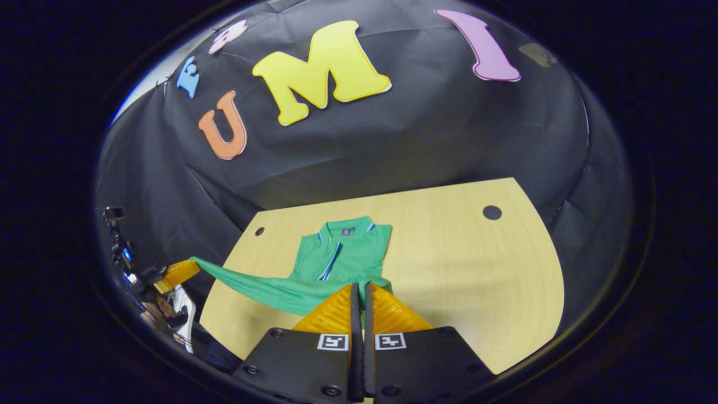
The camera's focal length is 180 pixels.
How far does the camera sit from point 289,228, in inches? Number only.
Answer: 24.9
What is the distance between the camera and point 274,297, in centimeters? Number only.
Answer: 14.8
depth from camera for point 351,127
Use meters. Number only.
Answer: 0.440
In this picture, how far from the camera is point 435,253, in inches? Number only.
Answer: 14.5
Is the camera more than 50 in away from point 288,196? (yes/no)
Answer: No.
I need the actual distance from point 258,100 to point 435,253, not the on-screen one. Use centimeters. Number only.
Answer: 69.8
